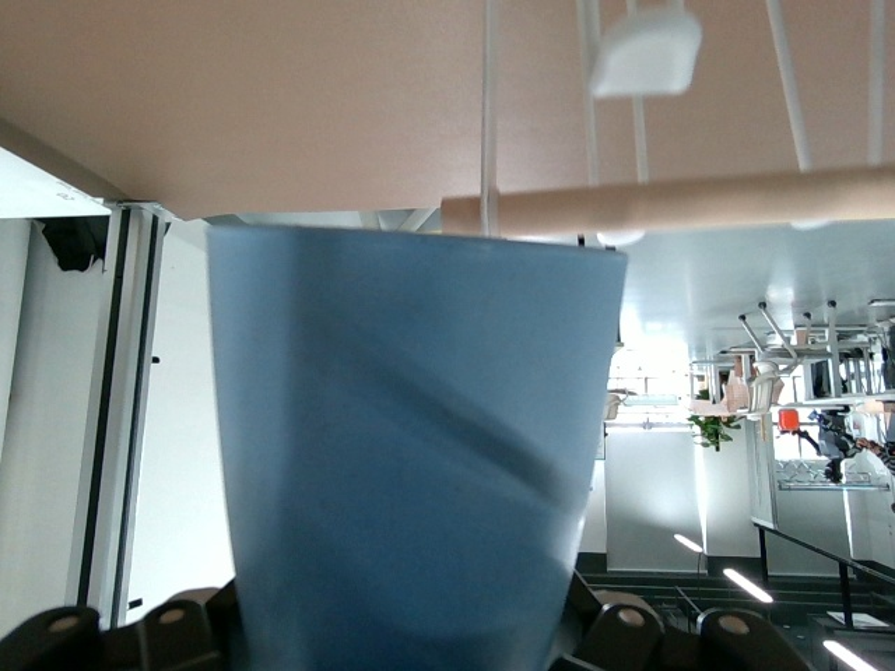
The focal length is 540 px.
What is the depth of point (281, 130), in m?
0.42
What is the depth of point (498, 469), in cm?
8.1
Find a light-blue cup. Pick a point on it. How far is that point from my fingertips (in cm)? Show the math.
Where the fingertips would meet: pixel (417, 546), depth ≈ 16.4 cm
Light-blue cup: pixel (413, 462), depth ≈ 7.8 cm
Ahead = object depth − fingertip depth = 7.8 − 16.4 = -8.6 cm
Right of the fingertips ≈ 0.5 cm
Down from the fingertips ≈ -4.5 cm
Straight-line distance = √(ahead² + right² + down²) = √((-8.6)² + 0.5² + (-4.5)²) = 9.7 cm
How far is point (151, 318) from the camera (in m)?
0.58
